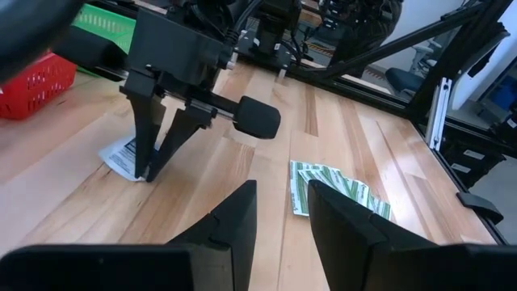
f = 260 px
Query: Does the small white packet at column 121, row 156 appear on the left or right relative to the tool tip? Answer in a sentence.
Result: From the hand's current position, the small white packet at column 121, row 156 is to the left.
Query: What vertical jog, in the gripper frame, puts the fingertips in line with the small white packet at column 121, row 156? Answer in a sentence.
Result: The up/down move of the end effector in its own frame that lines it up with the small white packet at column 121, row 156 is 3.7cm down.
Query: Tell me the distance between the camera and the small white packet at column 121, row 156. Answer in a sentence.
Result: Looking through the camera, the small white packet at column 121, row 156 is about 24.9cm away.
